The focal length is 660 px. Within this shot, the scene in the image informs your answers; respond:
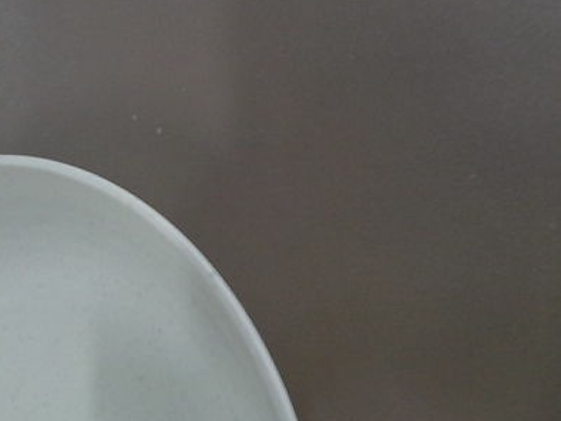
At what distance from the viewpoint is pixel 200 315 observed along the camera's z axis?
19.3 cm

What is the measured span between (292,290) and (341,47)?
95mm

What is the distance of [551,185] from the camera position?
219 mm

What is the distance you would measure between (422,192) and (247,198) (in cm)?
6.8

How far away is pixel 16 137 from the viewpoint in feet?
1.004

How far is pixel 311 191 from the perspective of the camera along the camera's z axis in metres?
0.249

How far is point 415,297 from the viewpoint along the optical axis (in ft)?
0.756

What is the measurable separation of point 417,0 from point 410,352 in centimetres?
12.8

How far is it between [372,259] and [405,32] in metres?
0.085

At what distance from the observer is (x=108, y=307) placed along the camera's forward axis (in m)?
0.199

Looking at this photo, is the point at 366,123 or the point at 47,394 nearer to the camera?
the point at 47,394

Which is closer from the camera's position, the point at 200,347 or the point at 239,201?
the point at 200,347

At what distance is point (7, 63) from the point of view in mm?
315

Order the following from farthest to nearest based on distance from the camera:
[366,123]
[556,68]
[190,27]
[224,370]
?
[190,27] > [366,123] > [556,68] > [224,370]

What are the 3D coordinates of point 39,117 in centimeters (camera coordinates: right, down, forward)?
(-11.3, -4.4, 30.3)

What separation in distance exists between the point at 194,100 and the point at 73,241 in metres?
0.097

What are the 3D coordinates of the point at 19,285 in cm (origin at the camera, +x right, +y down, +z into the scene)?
(-8.2, 2.4, 20.6)

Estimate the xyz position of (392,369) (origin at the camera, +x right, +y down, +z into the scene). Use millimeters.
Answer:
(38, 55, 230)

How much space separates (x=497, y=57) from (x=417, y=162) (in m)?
0.045

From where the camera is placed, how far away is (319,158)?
0.820 ft

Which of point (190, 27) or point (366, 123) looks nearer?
point (366, 123)

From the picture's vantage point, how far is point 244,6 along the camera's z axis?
0.271 m

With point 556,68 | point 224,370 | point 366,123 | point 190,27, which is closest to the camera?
point 224,370
